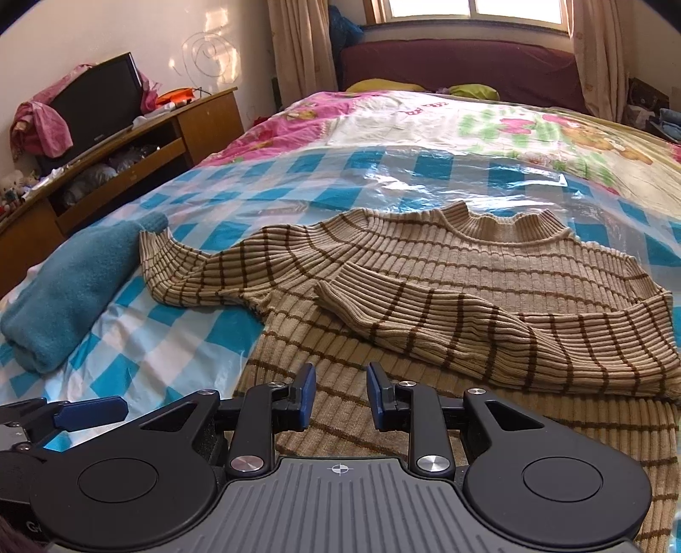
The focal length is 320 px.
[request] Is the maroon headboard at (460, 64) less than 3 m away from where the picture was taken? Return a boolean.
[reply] True
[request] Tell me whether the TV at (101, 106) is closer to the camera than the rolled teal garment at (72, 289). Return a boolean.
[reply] False
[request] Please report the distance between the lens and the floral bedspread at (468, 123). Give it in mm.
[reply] ~643 mm.
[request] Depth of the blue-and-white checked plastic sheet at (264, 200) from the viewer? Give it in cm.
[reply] ~43.7 cm.
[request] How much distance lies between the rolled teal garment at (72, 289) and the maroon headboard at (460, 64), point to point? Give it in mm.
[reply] ~2108 mm.
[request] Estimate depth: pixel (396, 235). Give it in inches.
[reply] ~13.5 in.
